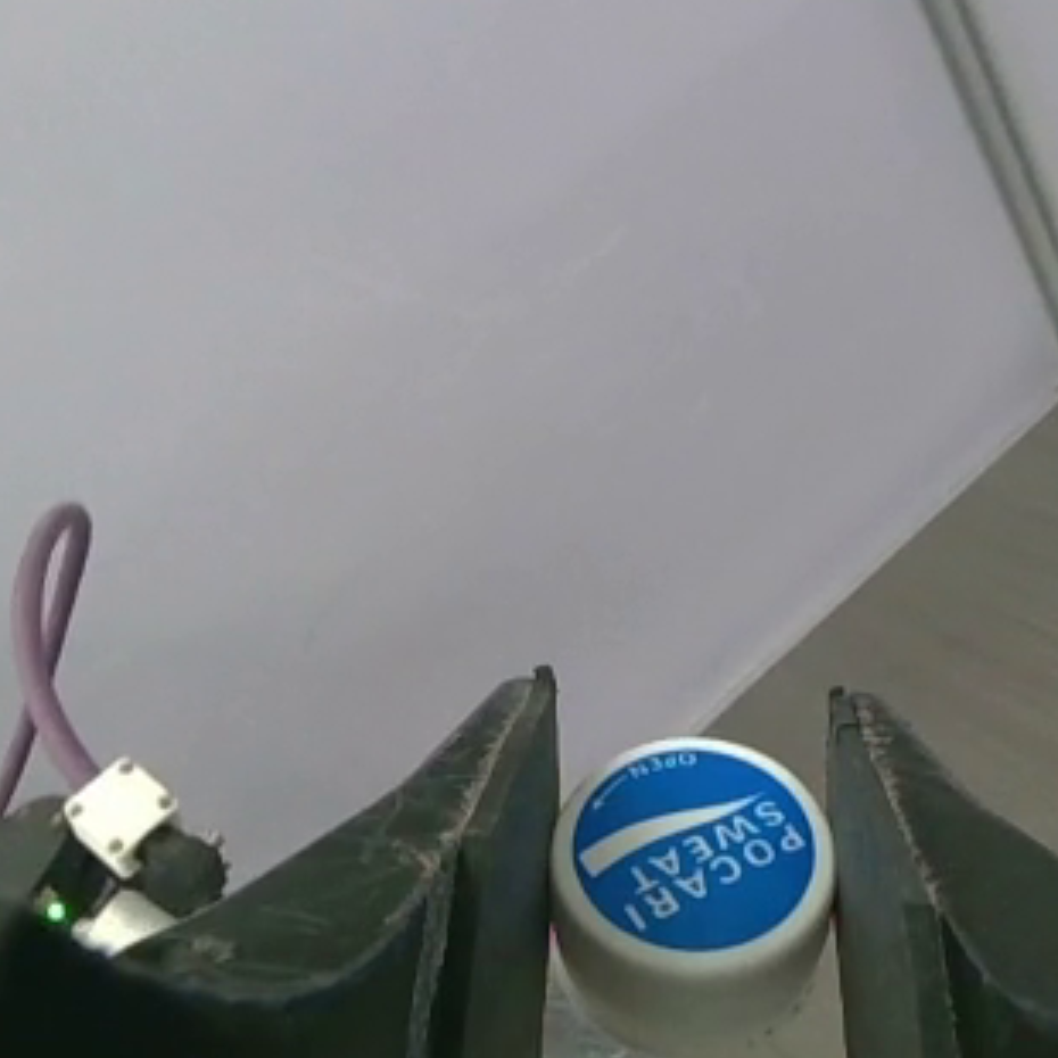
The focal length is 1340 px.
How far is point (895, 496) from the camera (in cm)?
106.4
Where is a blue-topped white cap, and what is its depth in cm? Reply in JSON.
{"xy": [694, 854], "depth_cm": 13.6}
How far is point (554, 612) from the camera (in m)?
0.943
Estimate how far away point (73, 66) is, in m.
0.701
